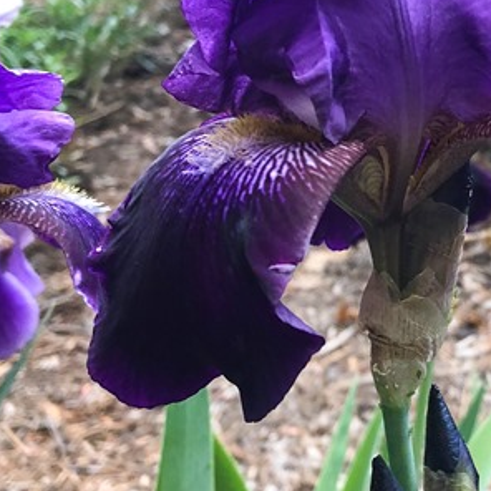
How wide is the iris petal at (214, 266) from the gripper's point of view? Measure in centimeters. Answer in JSON.
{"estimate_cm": 4.5}
What's the depth of the green stem at (400, 448) in this frame? Measure in centimeters. Answer in JSON.
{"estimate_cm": 30.3}
how far away is the iris petal at (214, 266) from the camera in this shot
Measure in centimeters. Answer in JSON.
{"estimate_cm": 26.3}
Quick check: how far is the green stem at (400, 448) from the iris petal at (214, 266)? Measure in centimeters. Answer in JSON.
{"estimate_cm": 6.7}
